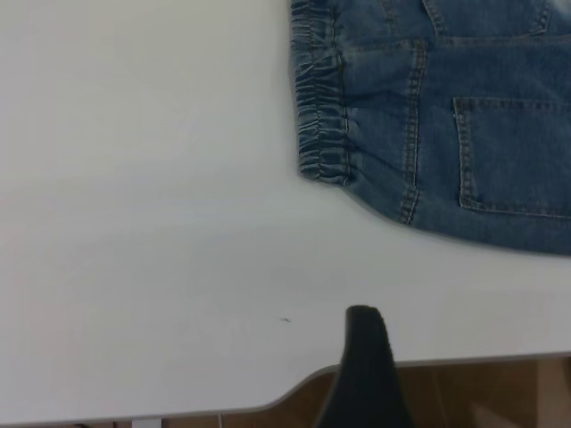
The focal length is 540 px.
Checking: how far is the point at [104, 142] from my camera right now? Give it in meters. I'd say 0.324 m.
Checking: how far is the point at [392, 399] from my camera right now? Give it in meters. I'd say 0.088 m.
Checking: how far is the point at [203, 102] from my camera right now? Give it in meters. I'd say 0.339 m.
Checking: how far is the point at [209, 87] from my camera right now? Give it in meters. I'd say 0.345 m.
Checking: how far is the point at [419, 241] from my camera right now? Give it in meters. I'd say 0.297 m.
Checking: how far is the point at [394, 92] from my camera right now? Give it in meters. I'd say 0.322 m.
